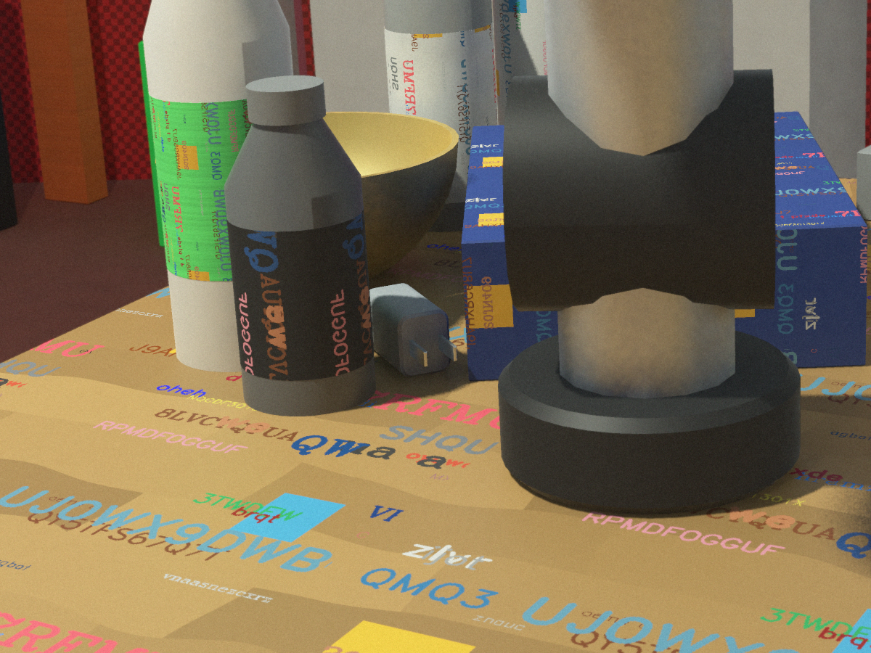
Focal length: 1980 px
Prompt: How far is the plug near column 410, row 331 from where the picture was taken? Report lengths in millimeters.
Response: Roughly 803 mm.

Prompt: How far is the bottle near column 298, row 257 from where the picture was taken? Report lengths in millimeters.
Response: Roughly 755 mm.

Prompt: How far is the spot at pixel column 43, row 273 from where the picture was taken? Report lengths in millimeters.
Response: Roughly 3791 mm.

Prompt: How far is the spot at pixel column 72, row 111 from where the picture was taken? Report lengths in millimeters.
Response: Roughly 4198 mm.

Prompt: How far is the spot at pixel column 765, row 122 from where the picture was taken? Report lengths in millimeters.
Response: Roughly 644 mm.

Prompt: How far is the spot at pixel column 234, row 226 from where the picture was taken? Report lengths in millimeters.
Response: Roughly 763 mm.

